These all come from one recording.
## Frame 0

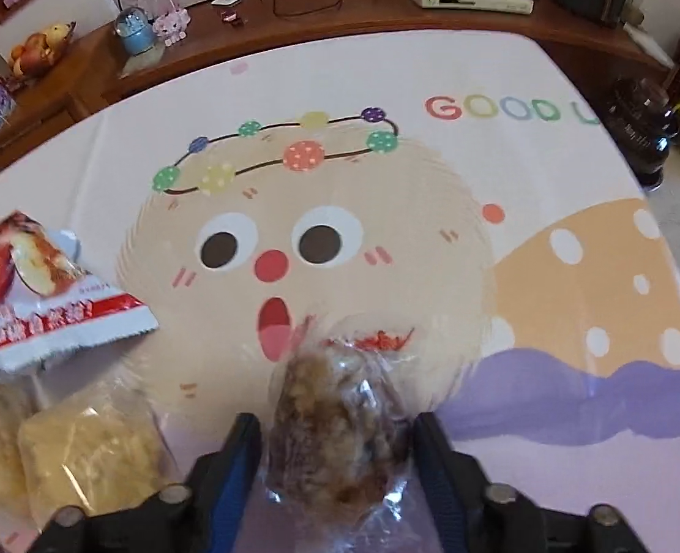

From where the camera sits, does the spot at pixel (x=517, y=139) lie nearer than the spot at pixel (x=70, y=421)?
No

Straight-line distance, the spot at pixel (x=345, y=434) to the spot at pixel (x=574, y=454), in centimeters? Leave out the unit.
9.0

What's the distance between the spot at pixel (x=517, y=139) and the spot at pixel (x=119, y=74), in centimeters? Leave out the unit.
107.7

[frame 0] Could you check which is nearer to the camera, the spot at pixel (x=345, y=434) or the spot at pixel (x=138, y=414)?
spot at pixel (x=345, y=434)

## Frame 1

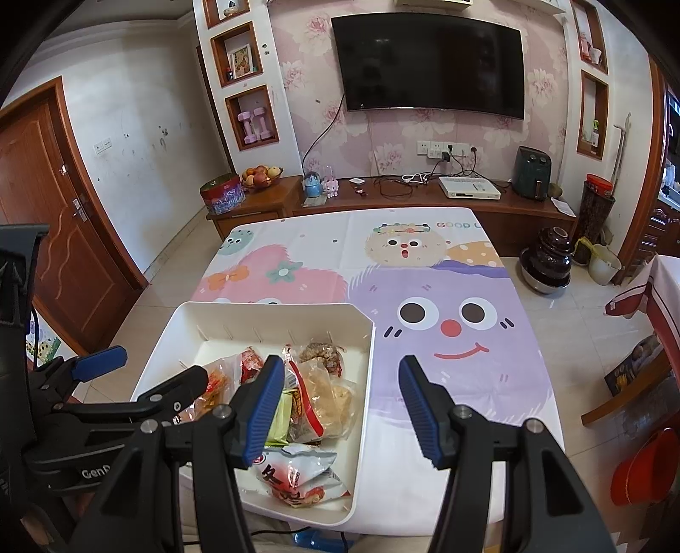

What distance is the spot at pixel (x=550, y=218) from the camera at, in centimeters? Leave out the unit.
110.0

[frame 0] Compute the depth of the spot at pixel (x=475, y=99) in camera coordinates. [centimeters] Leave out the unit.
18.3

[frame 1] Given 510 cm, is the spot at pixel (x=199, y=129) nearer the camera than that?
Yes

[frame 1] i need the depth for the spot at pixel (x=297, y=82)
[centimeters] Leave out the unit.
115.1

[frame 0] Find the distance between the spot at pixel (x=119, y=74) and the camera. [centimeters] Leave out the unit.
80.7

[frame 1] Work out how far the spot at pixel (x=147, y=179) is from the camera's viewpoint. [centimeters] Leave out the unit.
170.2

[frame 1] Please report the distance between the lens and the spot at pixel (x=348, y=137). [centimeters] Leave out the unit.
140.2

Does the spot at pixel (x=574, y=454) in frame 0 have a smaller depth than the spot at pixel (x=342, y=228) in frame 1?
Yes

